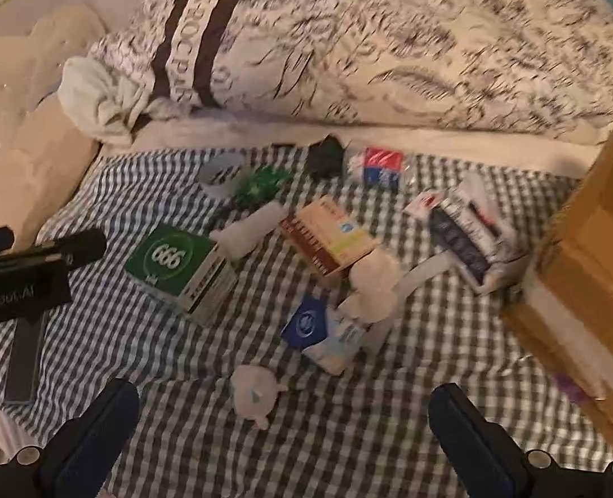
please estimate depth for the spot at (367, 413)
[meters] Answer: 0.283 m
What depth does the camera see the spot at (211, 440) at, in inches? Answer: 11.7 in
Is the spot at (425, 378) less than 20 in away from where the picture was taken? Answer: yes
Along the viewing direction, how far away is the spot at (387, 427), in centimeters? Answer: 27.0 cm
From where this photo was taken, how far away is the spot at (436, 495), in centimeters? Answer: 22.0 cm
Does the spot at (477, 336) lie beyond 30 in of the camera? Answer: no
